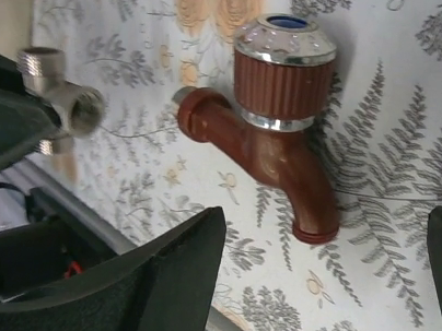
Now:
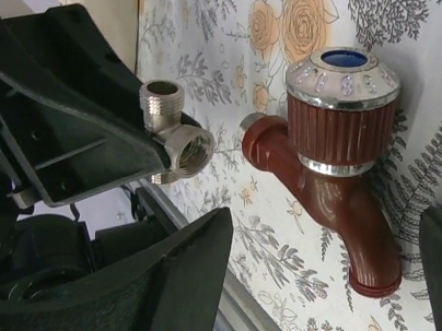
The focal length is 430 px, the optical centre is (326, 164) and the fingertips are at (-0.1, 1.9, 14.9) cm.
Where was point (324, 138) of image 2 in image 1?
[272, 93]
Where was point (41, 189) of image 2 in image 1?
out of view
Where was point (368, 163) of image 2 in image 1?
[310, 118]
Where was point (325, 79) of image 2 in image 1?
[274, 37]
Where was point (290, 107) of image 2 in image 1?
[237, 66]
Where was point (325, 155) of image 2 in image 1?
[273, 110]
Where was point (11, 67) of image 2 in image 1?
out of view
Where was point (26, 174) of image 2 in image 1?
out of view
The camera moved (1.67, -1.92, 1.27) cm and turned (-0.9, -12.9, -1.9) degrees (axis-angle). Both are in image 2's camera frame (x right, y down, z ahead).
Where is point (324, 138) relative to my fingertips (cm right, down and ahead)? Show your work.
Match in image 1: (272, 93)
Lens distortion: small
Corrected for the turn = (272, 93) rotated by (0.9, 12.9, 1.9) degrees = (372, 86)
Shift in y = 86 - 138 = -52 px
Pixels from centre = 86 - 164 = -78 px
Depth = (focal length · move down - pixels from centre · move ahead) / shift = (430 · (-1.92) - (-78) · 1.27) / (-52) = (-825.6 - (-99.06)) / (-52) = -726.54 / (-52) = 14.0 cm
Right of the camera = (x - centre x) · depth / focal length = (324 - 326) · 14.0 / 430 = -0.1 cm
Down from the camera = (y - centre y) · depth / focal length = (138 - 164) · 14.0 / 430 = -0.8 cm
From the fingertips = (right, down, depth) - fingertips = (-0.1, -0.8, 14.0) - (-0.1, 1.9, 14.9) = (0.0, -2.7, -0.9) cm
Would the fingertips close on that exact spot? no
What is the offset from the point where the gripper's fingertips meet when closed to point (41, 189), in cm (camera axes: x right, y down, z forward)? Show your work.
Match in image 1: out of view, so can't triangulate
Depth by eye ≈ 22.3 cm
Right of the camera ≈ -15.0 cm
Down from the camera ≈ 1.3 cm
From the fingertips = (right, down, depth) - fingertips = (-15.0, 1.3, 22.3) - (-0.1, 1.9, 14.9) = (-14.9, -0.6, 7.4) cm
Would the fingertips close on that exact spot? no
